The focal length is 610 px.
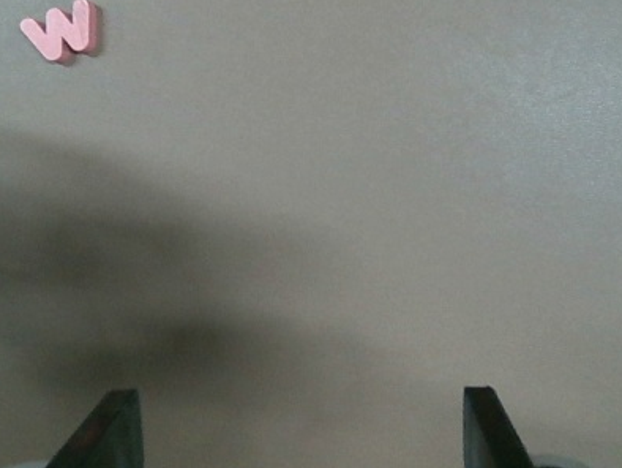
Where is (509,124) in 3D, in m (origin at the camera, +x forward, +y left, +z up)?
(0.288, -0.096, 0.053)

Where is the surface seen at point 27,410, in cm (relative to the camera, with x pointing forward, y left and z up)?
(32.4, 14.3, -8.8)

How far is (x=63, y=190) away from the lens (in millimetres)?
309

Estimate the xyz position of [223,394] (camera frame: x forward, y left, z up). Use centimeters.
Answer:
(31.4, 4.3, -7.9)

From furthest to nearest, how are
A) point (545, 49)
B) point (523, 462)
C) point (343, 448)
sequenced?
point (343, 448) → point (545, 49) → point (523, 462)

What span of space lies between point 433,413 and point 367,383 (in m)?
0.04

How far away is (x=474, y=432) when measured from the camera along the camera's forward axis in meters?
0.14

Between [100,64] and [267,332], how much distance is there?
15.6cm

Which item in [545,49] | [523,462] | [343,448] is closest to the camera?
[523,462]

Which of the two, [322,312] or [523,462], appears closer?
[523,462]

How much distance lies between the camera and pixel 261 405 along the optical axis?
31.3 centimetres

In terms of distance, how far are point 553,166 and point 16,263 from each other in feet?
0.89

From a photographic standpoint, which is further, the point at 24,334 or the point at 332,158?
the point at 24,334

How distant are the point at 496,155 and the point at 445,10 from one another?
75mm

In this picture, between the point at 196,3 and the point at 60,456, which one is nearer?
the point at 60,456

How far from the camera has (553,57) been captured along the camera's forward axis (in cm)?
28.2

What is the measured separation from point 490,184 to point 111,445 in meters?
0.21

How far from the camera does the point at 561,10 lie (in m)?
0.28

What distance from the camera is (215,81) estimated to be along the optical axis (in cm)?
29.7

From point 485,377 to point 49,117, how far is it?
0.25m

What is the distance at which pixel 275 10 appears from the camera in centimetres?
29.0

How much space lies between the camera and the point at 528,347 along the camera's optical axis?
29.9 centimetres

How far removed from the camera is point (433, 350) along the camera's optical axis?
0.30 metres
